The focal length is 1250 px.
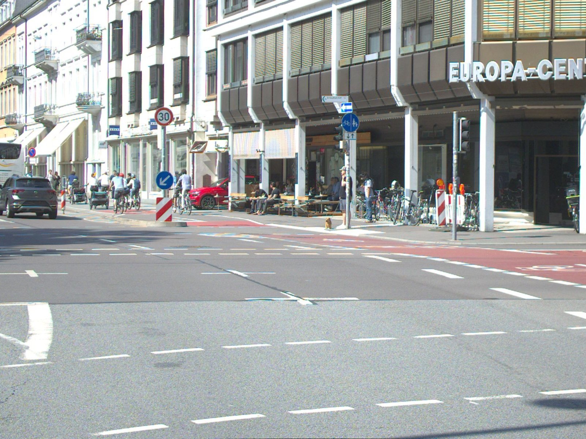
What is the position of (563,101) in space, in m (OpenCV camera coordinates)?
(7.39, -3.22, 34.19)

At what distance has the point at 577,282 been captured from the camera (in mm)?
18930

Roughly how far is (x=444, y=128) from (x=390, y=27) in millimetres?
4948

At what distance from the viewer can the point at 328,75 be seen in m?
44.6

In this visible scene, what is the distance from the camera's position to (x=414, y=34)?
38990mm

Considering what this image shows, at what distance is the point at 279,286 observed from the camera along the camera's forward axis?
17163mm

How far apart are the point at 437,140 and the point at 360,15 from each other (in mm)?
5061

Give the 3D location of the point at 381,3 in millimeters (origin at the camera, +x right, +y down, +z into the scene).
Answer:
(2905, -7036, 41118)

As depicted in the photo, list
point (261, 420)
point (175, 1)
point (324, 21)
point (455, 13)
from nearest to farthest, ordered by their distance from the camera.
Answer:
point (261, 420) → point (455, 13) → point (324, 21) → point (175, 1)

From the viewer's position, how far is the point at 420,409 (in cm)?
872

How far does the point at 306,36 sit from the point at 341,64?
406 centimetres

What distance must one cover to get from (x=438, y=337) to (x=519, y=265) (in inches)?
370

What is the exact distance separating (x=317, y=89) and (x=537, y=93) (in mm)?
12693

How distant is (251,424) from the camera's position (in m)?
8.00

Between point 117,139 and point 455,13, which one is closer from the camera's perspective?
point 455,13

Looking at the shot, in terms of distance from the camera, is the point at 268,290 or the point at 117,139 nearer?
the point at 268,290

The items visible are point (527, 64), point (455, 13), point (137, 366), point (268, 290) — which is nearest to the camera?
point (137, 366)

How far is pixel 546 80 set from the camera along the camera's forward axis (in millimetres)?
33951

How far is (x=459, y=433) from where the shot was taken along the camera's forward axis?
8009mm

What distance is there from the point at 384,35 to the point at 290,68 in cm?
820

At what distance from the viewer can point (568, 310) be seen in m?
15.4

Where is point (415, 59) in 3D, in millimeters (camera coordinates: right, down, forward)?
(3752, -4888, 38410)
